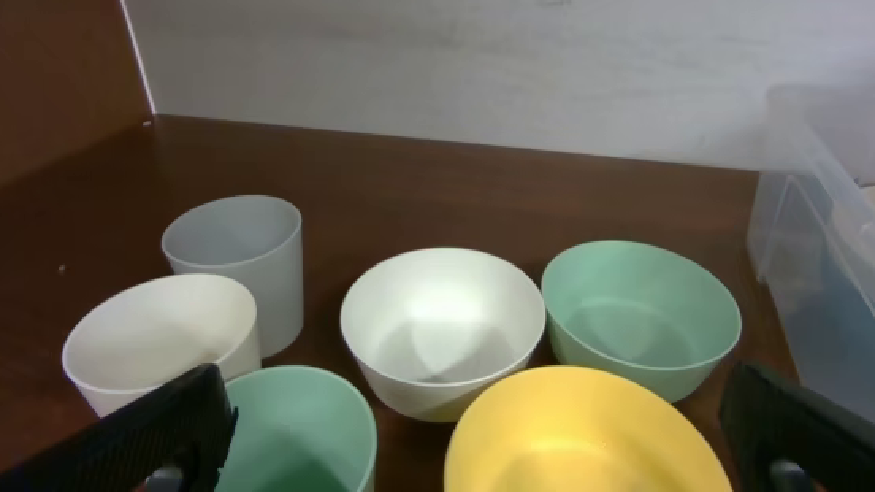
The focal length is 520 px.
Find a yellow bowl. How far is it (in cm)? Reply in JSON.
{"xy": [566, 429], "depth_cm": 26.6}
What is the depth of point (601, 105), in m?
0.591
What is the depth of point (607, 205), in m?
0.515
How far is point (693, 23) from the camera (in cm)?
53.4
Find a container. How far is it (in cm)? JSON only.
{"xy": [443, 318], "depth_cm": 35.3}
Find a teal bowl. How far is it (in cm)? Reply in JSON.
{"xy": [644, 315], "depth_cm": 36.7}
